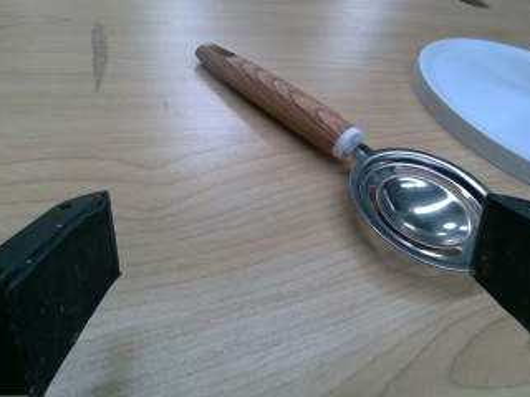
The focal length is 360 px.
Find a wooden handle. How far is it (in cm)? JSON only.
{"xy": [292, 106], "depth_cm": 18.7}
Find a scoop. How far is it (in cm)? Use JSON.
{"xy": [418, 196], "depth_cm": 15.8}
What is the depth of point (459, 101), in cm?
23.6
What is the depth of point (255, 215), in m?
0.154
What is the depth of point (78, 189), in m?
0.148
